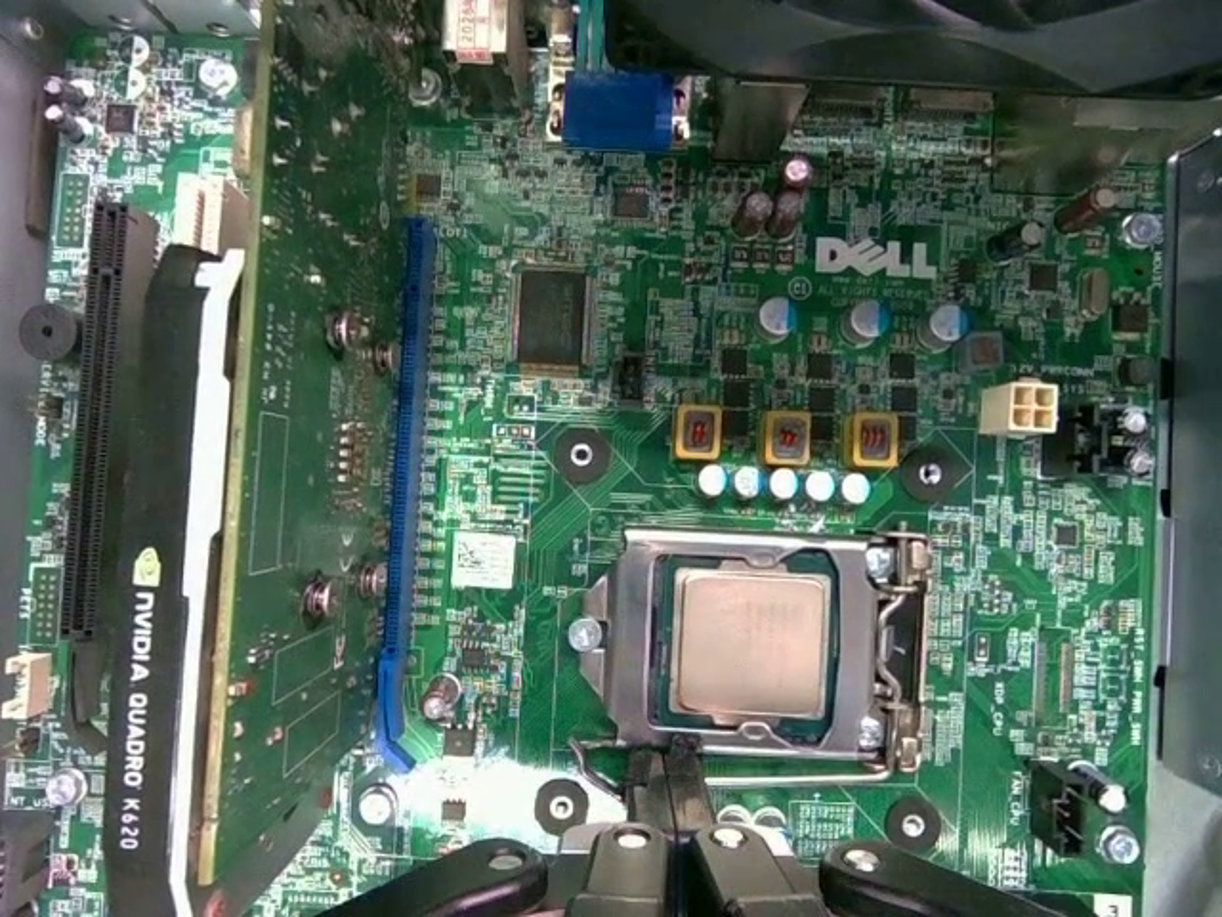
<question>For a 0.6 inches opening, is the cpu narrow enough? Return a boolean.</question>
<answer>False</answer>
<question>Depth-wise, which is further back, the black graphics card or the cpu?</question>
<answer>The cpu</answer>
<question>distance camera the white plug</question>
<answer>About 5.9 inches</answer>
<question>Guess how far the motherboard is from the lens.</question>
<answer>About 6.5 inches</answer>
